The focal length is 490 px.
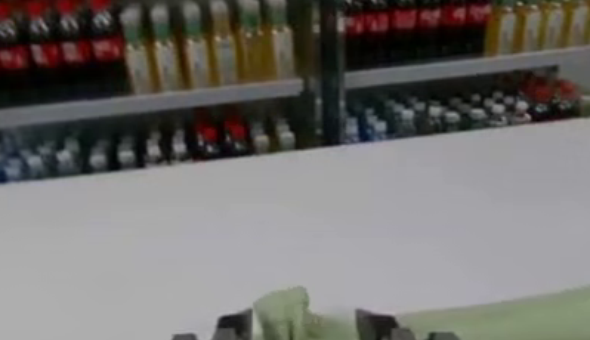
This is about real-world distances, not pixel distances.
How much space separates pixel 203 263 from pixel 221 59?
3.003ft

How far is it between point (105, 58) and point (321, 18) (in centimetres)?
51.8

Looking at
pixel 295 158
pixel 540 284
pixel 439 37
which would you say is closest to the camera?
pixel 540 284

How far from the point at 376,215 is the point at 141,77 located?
3.000 feet

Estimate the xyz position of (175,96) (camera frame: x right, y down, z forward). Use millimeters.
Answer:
(-294, -177, 1197)

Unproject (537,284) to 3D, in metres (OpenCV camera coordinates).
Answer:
(0.169, 0.080, 0.341)

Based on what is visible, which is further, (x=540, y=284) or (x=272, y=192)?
(x=272, y=192)

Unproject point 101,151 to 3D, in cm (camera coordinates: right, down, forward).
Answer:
(-51.9, -4.8, 129.0)

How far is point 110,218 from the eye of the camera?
45.3cm

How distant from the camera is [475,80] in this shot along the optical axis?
64.33 inches

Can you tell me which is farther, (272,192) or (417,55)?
(417,55)

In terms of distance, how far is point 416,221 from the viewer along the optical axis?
429mm

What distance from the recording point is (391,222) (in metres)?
0.43

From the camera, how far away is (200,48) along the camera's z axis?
3.951 ft

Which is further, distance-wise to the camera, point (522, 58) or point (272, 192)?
point (522, 58)

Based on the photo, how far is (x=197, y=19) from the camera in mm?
1189

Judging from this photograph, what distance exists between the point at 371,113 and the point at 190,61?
1.859 feet

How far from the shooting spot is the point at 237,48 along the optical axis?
1242mm

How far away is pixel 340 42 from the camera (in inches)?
45.97

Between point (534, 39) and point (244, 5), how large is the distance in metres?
0.80

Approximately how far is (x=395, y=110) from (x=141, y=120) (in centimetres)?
75.1

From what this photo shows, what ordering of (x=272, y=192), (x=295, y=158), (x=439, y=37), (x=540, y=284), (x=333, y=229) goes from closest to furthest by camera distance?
(x=540, y=284) → (x=333, y=229) → (x=272, y=192) → (x=295, y=158) → (x=439, y=37)

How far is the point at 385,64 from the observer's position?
132.5cm
